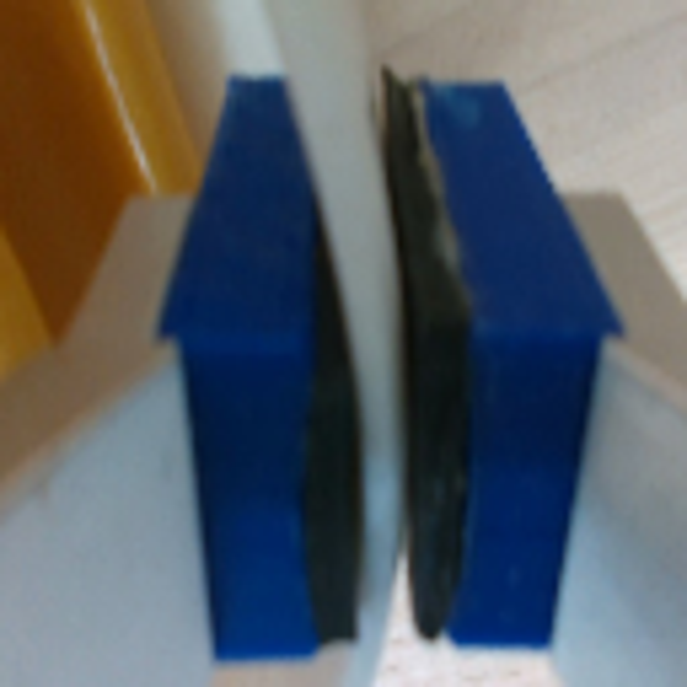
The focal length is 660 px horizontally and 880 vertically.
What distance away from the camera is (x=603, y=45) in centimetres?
11.3

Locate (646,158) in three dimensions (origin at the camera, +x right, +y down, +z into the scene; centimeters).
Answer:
(5.5, -2.5, 12.1)

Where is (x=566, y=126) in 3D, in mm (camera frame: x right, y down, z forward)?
(39, -29, 118)

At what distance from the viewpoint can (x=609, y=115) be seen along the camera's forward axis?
0.118 m

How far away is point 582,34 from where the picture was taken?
4.42 inches

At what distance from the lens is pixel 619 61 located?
0.373 feet

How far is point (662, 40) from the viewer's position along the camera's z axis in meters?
0.112

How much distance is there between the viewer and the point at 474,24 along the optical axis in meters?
0.112

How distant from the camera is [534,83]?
0.379 ft

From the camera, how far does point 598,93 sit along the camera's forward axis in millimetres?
116

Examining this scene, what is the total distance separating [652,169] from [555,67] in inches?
0.96

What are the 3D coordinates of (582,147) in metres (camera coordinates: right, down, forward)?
(0.043, -0.026, 0.120)

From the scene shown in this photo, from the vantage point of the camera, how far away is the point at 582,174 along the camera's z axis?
12.1 cm
